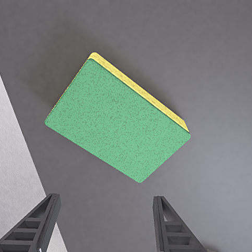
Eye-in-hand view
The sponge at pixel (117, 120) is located 8 cm from the end effector's fingertips.
